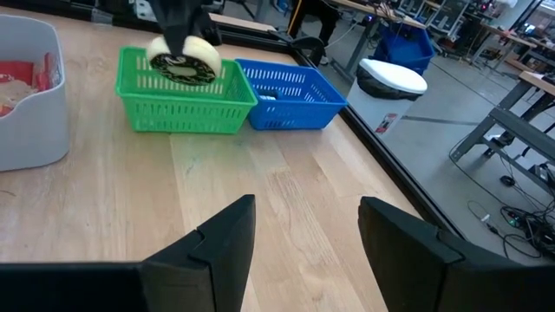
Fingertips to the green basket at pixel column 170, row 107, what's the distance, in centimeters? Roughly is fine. Distance is 25 cm.
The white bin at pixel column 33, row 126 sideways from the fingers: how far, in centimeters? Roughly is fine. Something like 21 cm left.
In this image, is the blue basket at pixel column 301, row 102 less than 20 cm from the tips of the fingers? no
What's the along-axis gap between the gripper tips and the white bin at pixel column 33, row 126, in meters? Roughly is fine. I'd say 0.12 m.
